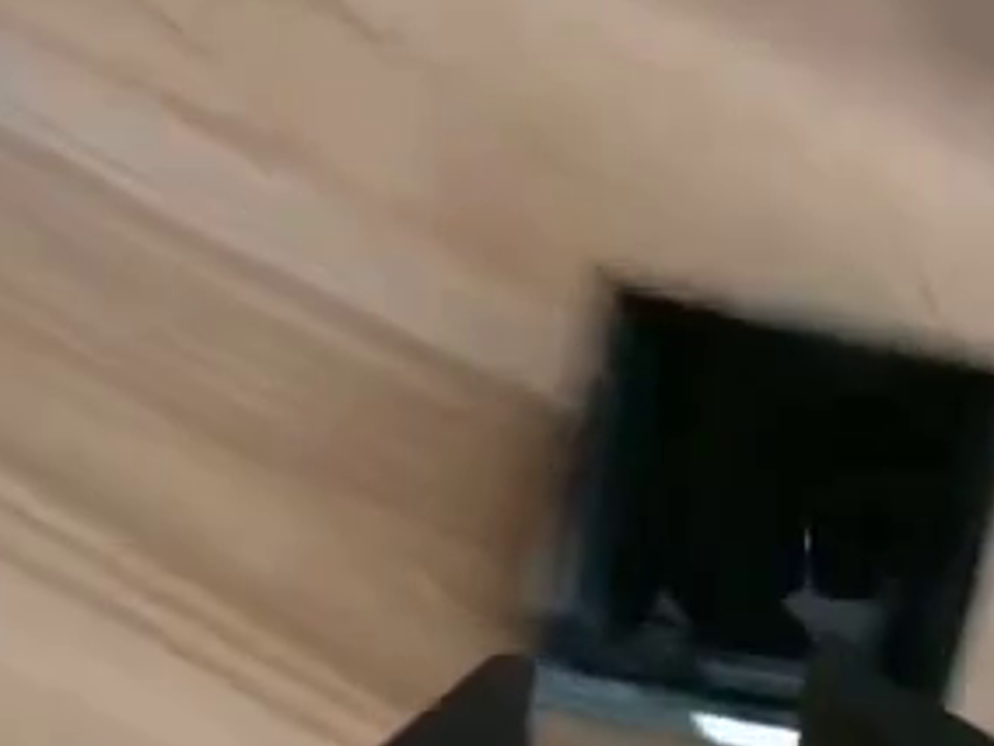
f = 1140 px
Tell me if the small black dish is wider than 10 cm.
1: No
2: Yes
1
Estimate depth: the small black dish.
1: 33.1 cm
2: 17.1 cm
2
